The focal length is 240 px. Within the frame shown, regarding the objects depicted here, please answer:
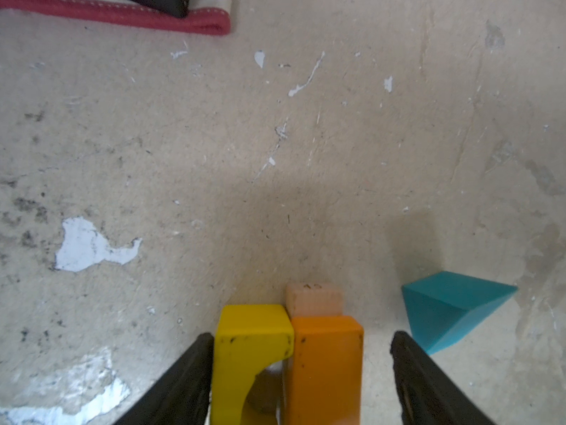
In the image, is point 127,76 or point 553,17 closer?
point 127,76

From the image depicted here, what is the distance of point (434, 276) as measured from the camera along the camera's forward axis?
0.424 ft

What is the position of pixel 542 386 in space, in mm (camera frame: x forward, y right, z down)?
(142, 168, 106)

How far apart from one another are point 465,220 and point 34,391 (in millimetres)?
220

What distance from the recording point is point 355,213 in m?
0.125

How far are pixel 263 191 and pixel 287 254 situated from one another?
0.103ft

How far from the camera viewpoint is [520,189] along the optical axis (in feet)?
0.468

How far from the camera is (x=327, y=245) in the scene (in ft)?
0.403

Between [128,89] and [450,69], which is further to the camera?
[450,69]

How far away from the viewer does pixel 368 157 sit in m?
0.127

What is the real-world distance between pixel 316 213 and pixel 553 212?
6.56 inches

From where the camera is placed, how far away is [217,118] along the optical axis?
4.58 inches

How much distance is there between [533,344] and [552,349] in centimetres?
1.7

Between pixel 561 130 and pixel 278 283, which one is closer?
pixel 278 283

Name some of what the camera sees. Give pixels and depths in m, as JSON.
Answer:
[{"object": "teal wedge", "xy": [448, 309], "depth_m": 0.098}]

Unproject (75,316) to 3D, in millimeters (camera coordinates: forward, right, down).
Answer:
(107, -85, 40)

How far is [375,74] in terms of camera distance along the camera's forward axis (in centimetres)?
12.9

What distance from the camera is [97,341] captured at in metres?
0.108
